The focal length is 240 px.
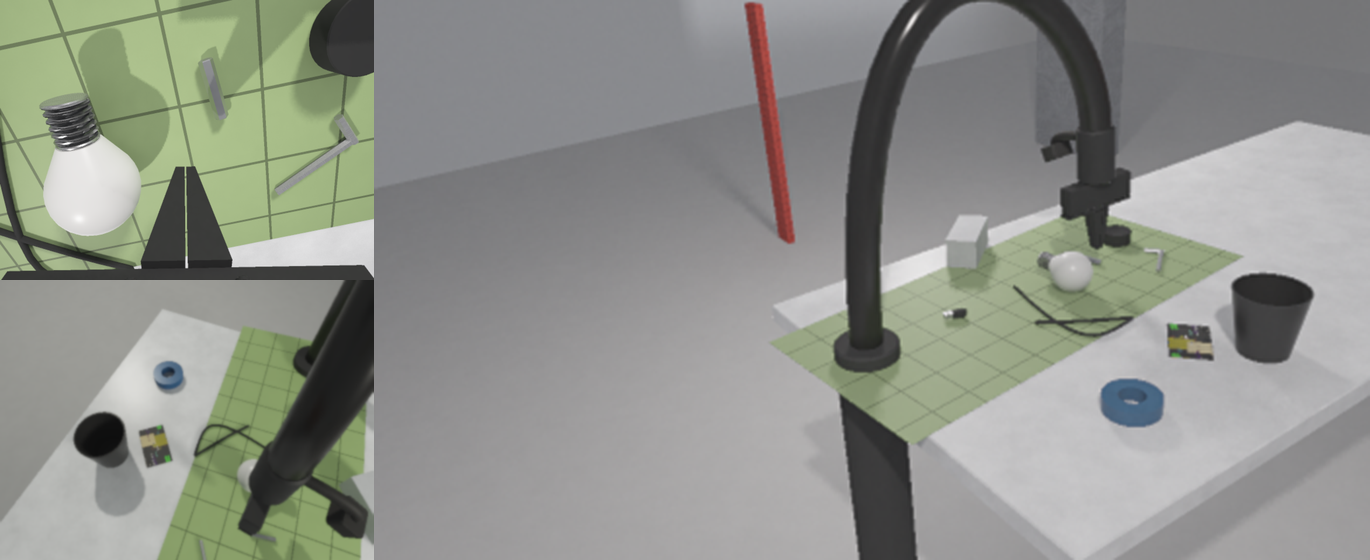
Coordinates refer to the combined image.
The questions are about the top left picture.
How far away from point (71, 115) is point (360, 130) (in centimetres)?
20.5

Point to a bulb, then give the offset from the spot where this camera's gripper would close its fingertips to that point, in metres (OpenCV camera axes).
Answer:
(86, 171), offset (-0.054, -0.005, -0.008)

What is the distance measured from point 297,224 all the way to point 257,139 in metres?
0.103

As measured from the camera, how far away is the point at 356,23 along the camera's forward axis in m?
0.135

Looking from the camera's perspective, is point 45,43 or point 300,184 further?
point 300,184

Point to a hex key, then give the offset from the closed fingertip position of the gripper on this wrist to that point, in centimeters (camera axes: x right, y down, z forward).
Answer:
[324, 157], offset (10.9, -0.8, 5.1)

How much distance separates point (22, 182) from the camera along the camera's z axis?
18.7 cm

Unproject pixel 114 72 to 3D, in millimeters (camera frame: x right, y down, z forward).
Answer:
(-47, -44, 157)

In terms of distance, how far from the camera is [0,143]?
0.555ft

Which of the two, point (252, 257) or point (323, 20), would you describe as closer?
point (323, 20)

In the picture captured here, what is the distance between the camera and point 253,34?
0.503 feet

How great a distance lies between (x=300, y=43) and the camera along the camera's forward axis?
0.158 m

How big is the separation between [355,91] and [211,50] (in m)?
0.109

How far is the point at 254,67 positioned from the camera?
0.162 m

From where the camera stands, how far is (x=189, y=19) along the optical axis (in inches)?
5.79

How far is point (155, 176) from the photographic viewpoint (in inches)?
7.62

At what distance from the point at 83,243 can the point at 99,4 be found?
0.193 m

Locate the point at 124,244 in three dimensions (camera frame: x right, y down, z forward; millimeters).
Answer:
(-57, 95, 222)

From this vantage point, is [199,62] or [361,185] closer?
[199,62]

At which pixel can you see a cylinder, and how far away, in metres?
[344, 37], 0.138 metres
